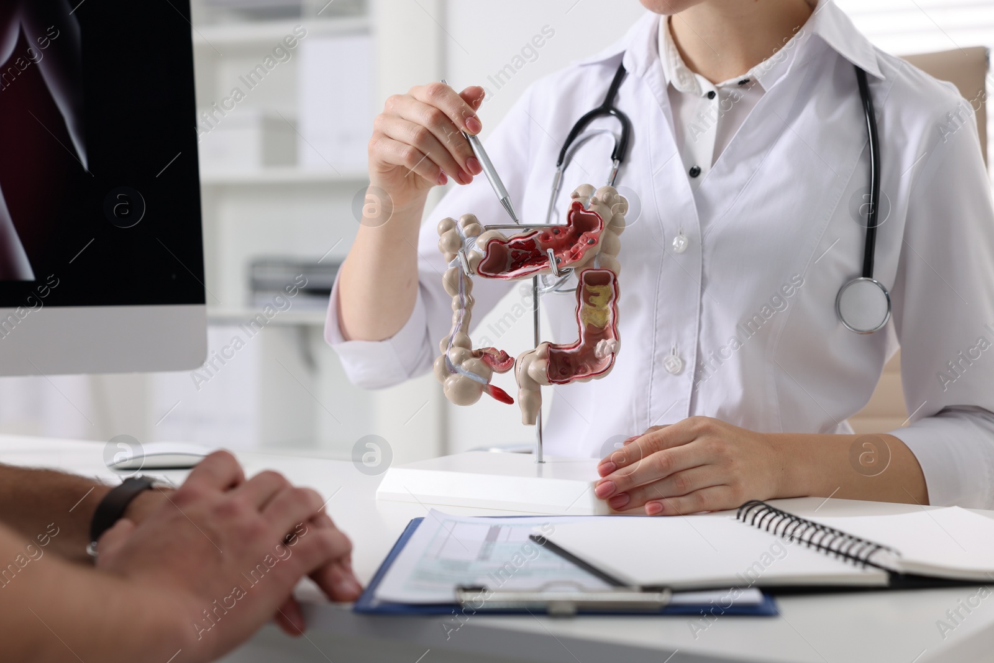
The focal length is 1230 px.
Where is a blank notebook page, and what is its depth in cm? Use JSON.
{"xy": [699, 555], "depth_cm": 86.9}
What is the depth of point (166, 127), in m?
1.195
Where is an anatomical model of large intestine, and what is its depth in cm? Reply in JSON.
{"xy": [526, 261], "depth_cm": 117.4}
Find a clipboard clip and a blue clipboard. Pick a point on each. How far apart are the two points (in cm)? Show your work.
Clipboard clip: pixel (565, 599), depth ≈ 77.5 cm
Blue clipboard: pixel (447, 608), depth ≈ 77.3 cm
Gap across the image ≈ 7.4 cm
Depth gap = 77.5 − 77.3 = 0.2 cm
Distance = √(gap across the image² + depth gap²) = √(7.4² + 0.2²) = 7.4 cm
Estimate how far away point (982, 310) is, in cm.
135.6
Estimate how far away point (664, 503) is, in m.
1.046
